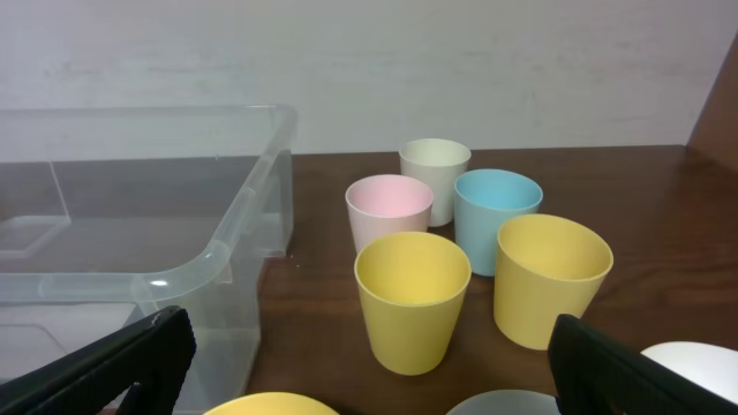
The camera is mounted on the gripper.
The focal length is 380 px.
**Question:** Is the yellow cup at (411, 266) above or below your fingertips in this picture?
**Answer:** Above.

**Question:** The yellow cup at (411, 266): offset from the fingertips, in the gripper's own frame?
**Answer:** 3.3 cm to the right, 8.8 cm down and 16.7 cm forward.

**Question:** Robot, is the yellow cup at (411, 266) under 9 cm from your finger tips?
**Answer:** No.

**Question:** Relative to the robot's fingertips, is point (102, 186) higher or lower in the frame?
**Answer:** Higher.

